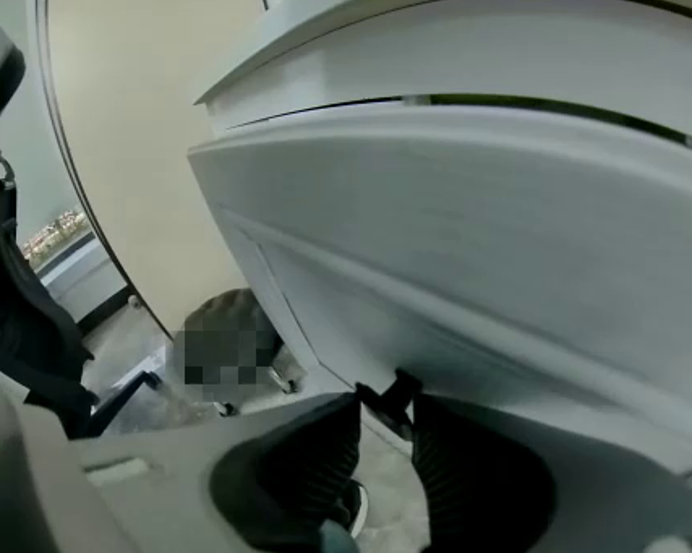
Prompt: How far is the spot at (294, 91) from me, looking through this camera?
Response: 0.323 metres

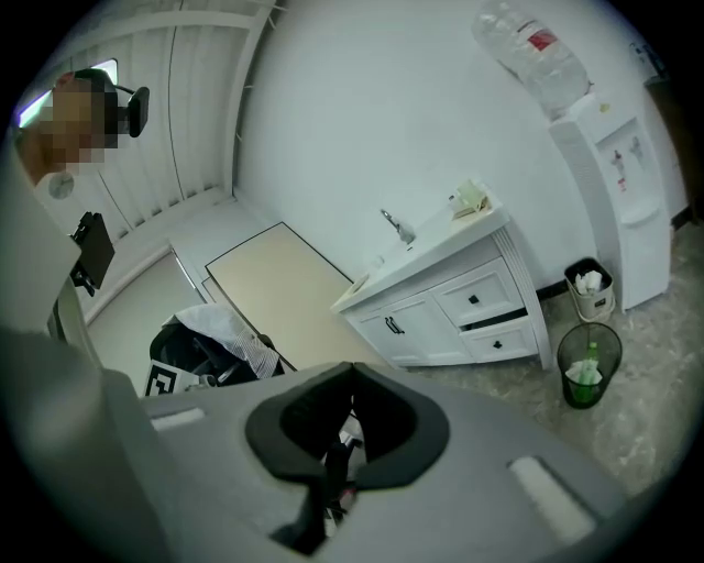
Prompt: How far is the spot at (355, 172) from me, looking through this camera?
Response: 0.951 metres

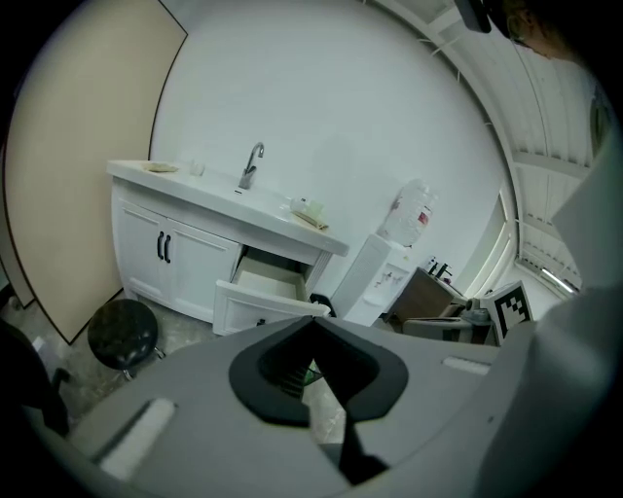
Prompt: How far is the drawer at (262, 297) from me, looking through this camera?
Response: 0.338 metres

